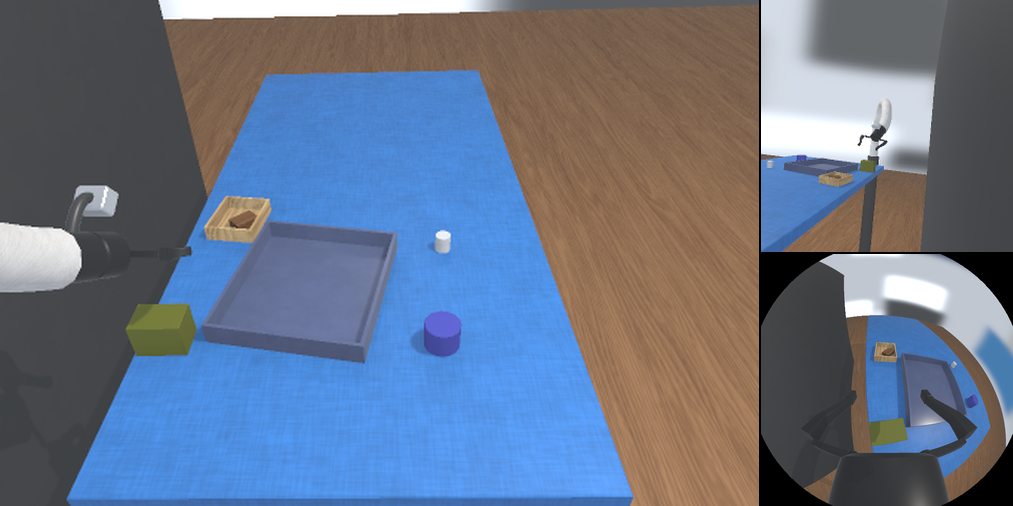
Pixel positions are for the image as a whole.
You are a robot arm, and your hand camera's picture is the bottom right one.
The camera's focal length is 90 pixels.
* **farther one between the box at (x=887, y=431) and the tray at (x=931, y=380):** the tray
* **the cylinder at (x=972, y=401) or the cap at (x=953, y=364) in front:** the cylinder
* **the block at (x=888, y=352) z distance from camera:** 13in
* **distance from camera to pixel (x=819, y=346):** 14in
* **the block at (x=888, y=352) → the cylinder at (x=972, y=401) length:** 17in
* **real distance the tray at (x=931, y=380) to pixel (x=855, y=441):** 36in
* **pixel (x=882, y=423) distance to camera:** 6in
